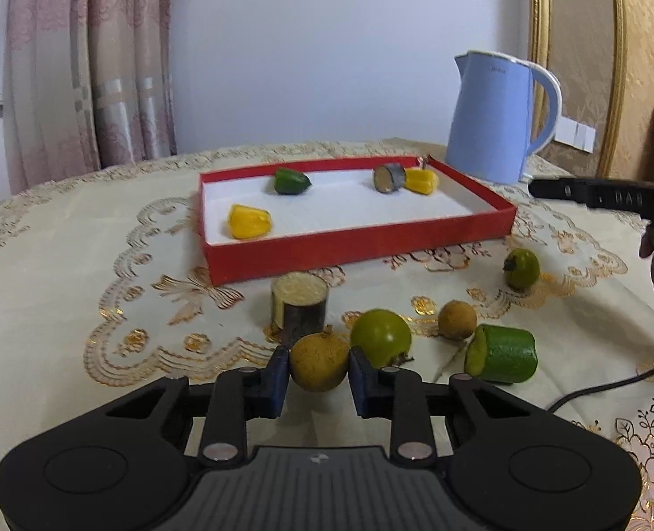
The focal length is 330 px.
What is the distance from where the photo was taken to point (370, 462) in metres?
0.057

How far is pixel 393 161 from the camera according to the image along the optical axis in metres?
0.449

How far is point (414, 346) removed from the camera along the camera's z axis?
0.203 meters

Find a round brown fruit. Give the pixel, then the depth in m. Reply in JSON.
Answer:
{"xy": [319, 362], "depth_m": 0.133}

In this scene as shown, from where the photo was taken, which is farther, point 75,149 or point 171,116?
point 171,116

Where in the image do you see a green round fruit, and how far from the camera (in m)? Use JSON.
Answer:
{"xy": [381, 337], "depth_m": 0.174}

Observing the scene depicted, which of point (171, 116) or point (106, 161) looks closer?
point (106, 161)

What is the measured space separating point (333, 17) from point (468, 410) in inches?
48.31

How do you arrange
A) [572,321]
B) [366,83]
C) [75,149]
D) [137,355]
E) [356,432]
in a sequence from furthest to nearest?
1. [366,83]
2. [75,149]
3. [572,321]
4. [137,355]
5. [356,432]

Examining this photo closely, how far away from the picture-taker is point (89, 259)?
265 mm

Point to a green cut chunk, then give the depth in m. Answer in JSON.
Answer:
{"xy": [503, 354], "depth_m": 0.164}

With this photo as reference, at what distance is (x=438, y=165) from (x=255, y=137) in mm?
925

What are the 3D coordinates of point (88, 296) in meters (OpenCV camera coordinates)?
(-0.196, 0.024, 0.221)

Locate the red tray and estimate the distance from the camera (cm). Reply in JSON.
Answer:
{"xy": [357, 241], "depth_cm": 26.0}

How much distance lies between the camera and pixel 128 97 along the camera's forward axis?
0.712 metres

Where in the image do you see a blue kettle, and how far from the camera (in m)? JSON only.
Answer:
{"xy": [499, 122], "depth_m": 0.471}

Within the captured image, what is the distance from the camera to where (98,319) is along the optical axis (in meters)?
0.202

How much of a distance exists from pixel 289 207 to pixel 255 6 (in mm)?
1045

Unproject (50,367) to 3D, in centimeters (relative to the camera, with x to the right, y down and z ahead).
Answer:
(-18.7, 6.8, 15.8)

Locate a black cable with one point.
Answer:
(609, 387)

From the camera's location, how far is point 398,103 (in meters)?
1.064

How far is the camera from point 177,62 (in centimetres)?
101.8

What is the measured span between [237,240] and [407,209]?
0.644 ft
